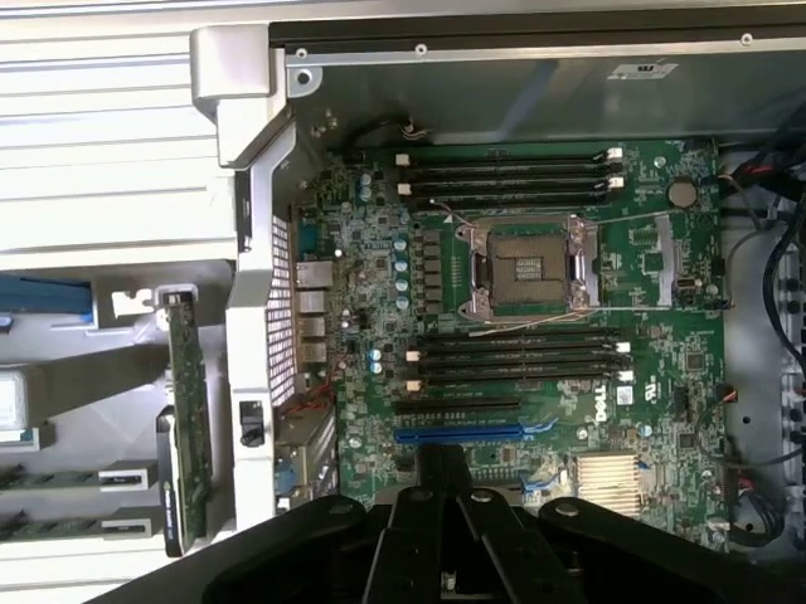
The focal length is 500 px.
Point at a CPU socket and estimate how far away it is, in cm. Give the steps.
Location: (533, 273)
Endpoints: (469, 270), (592, 267)
Span in the image = sqrt((592 - 469)^2 + (270 - 267)^2) = 123 px
Real span ≈ 8.6 cm
Depth = focal length * real span / span in the image = 500 * 8.6 / 123 = 35.0 cm
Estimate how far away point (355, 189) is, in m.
0.36
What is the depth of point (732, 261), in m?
0.35
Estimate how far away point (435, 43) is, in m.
0.21
